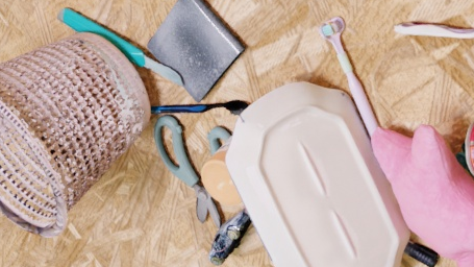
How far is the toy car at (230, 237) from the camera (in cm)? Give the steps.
Edge pixels: (245, 210), (214, 265)
True size across the view: about 8.2 cm
Size in pixels = sqrt((245 - 214)^2 + (265 - 210)^2) = 63 px
Focal length: about 960 px
Depth = focal length * true size / size in pixels = 960 * 8.2 / 63 = 125.0 cm
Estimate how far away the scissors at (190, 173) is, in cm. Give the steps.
Edge pixels: (166, 113), (218, 228)
True size across the view: about 16.3 cm
Size in pixels = sqrt((218 - 166)^2 + (228 - 113)^2) = 126 px
Depth = focal length * true size / size in pixels = 960 * 16.3 / 126 = 124.2 cm
